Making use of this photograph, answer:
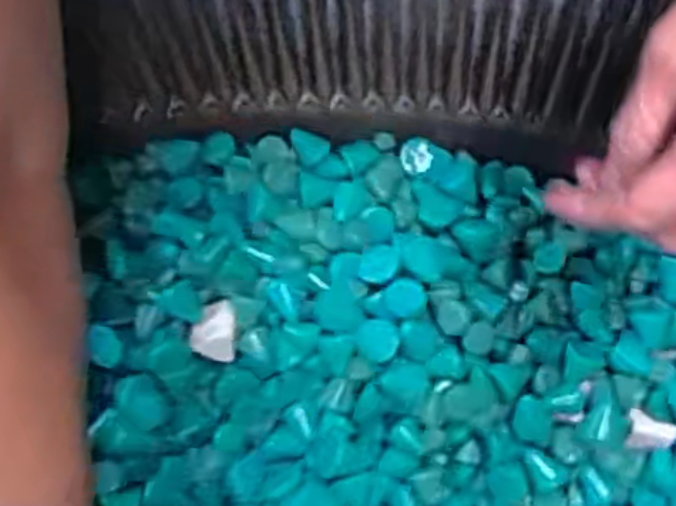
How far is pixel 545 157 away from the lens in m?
0.473

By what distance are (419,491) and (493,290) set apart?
3.93 inches

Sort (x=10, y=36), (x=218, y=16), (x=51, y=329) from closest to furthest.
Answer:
(x=10, y=36) < (x=51, y=329) < (x=218, y=16)

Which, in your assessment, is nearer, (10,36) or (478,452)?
(10,36)

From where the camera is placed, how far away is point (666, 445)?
41.5 centimetres

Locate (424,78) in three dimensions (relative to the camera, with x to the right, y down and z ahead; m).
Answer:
(0.042, -0.083, 0.444)

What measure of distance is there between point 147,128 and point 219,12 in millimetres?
90

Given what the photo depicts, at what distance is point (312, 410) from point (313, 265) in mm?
67

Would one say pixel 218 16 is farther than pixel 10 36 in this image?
Yes

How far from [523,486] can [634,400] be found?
0.065 meters

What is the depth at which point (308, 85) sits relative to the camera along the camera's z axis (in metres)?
0.456

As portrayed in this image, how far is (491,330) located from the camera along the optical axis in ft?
1.418

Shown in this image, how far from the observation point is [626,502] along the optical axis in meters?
0.420

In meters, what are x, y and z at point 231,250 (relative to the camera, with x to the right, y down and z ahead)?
(-0.048, -0.001, 0.441)

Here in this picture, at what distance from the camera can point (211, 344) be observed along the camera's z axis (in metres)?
0.432

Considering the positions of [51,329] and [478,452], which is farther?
[478,452]

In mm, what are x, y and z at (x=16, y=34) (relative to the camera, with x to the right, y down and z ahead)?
(-79, -54, 242)

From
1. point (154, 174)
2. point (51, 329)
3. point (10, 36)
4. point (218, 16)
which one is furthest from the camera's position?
point (154, 174)

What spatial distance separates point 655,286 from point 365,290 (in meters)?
0.145

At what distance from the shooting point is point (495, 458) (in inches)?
16.68

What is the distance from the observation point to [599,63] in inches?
15.89

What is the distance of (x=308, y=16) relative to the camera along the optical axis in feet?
1.354

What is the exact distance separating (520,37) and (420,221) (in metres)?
0.102
